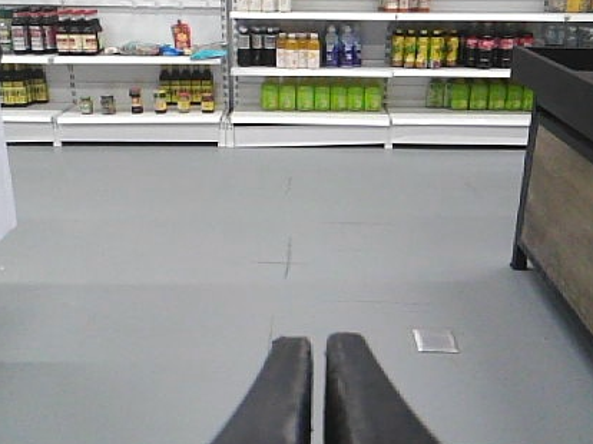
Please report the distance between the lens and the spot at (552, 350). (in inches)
77.1

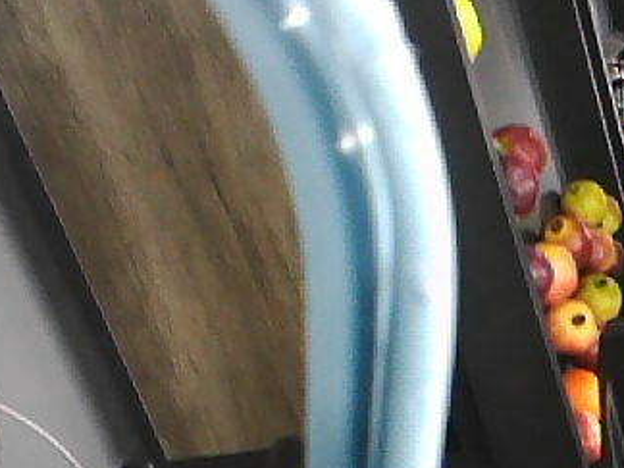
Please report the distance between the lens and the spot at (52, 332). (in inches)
53.6

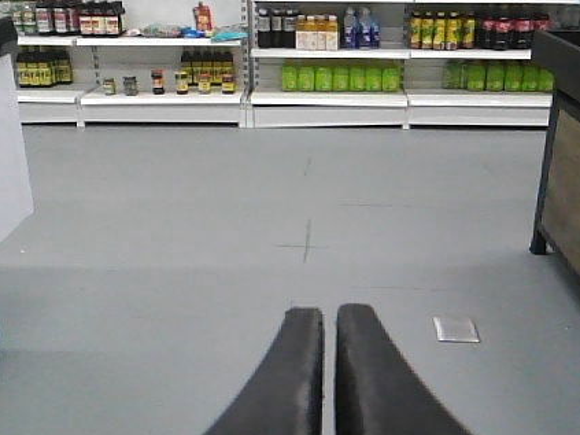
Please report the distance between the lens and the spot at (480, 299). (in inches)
80.6

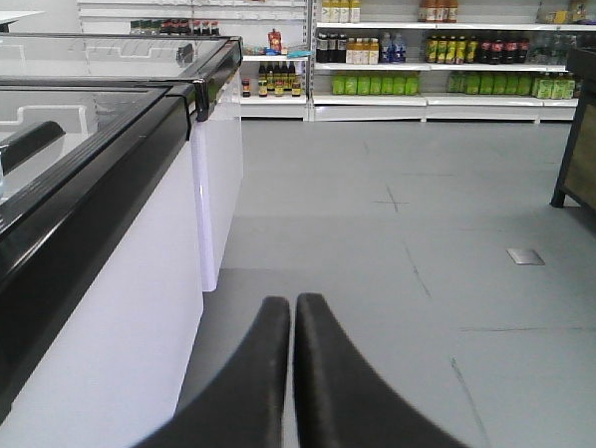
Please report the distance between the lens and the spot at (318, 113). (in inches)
152.1

